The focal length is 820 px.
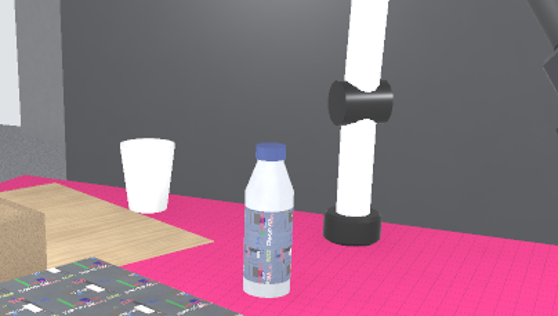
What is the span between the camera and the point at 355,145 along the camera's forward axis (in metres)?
0.998

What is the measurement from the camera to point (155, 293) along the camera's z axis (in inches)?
27.06

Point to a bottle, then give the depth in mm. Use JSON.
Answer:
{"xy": [268, 224], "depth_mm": 820}

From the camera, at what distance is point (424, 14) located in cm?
118.9

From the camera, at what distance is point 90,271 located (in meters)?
0.733

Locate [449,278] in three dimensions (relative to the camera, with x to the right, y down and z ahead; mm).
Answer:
(184, 132, 919)

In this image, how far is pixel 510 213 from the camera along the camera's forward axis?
1199 millimetres

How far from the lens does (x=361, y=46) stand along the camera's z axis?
970mm

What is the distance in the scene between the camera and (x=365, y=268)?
938 millimetres

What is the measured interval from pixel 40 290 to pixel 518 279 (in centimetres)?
52.2

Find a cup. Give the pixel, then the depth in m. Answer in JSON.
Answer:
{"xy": [147, 173], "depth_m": 1.103}

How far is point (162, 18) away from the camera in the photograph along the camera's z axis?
1330mm

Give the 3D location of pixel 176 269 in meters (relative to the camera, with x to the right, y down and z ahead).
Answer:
(-0.114, 0.125, 0.906)
